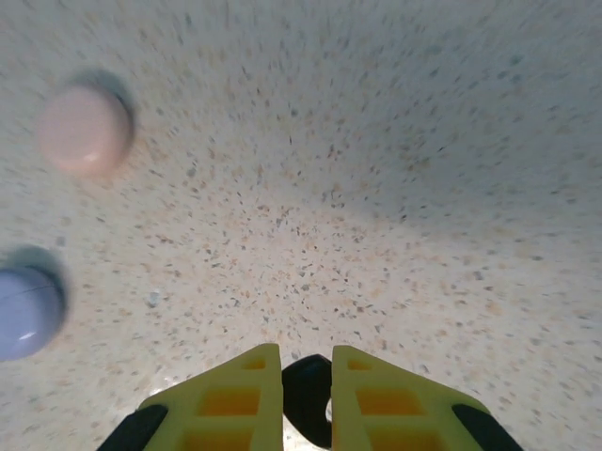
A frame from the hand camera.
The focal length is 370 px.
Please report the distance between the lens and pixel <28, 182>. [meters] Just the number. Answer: 0.209
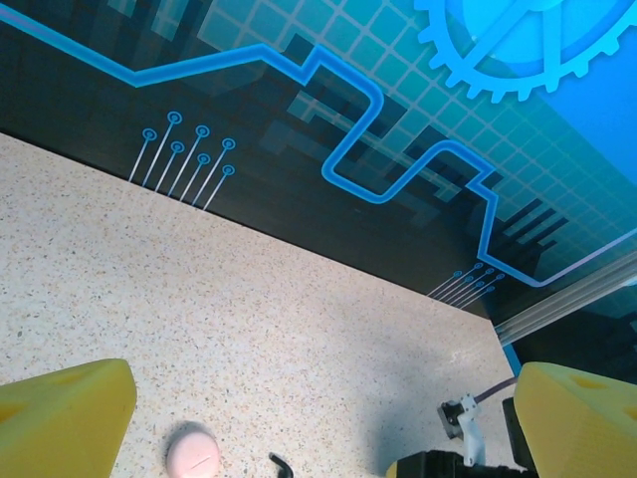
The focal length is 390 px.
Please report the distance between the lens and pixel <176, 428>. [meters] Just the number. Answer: 0.387
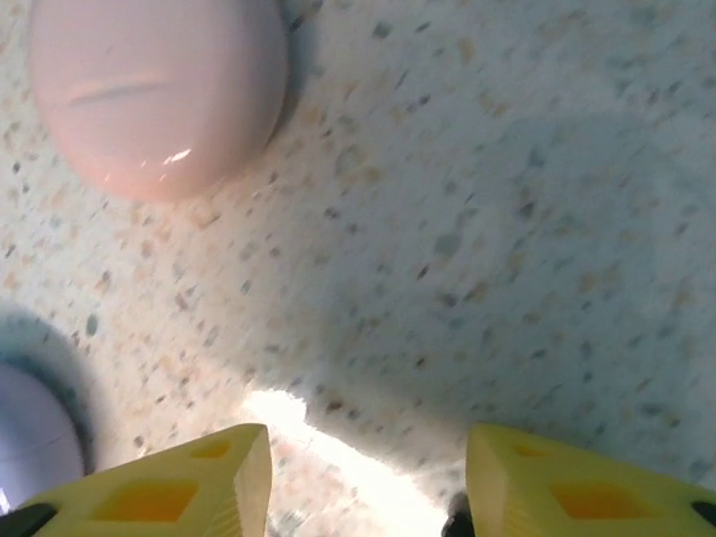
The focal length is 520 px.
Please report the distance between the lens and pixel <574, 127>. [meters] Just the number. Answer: 0.082
